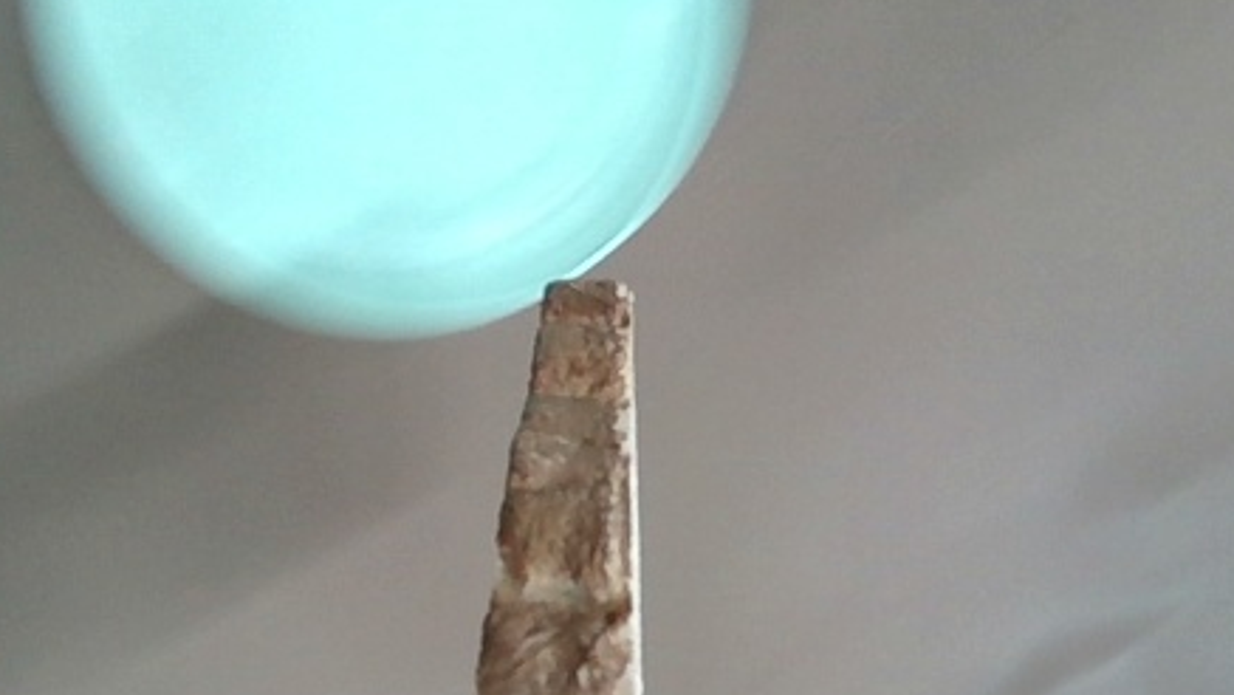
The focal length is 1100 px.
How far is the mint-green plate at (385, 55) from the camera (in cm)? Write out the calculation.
True size: about 21.6 cm
Edge pixels: (38, 67), (735, 67)
Size in the image = 735 - 38 = 697 px
Distance = focal length * true size / size in the image = 1100 * 21.6 / 697 = 34.1 cm
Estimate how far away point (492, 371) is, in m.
0.429
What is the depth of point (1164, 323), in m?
0.540
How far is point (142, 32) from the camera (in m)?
0.312
